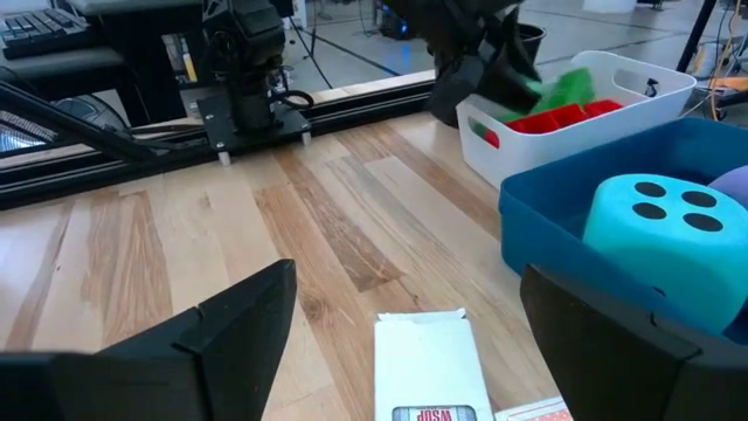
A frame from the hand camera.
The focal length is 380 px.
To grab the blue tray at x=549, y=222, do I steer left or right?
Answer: right
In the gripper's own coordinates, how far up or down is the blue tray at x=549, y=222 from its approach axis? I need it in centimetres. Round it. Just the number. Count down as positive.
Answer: +4
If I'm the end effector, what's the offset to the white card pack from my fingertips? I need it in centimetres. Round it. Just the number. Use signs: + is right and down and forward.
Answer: (+2, +10, +8)
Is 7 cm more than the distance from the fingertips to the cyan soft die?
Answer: No
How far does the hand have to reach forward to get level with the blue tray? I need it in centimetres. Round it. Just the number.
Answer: 13
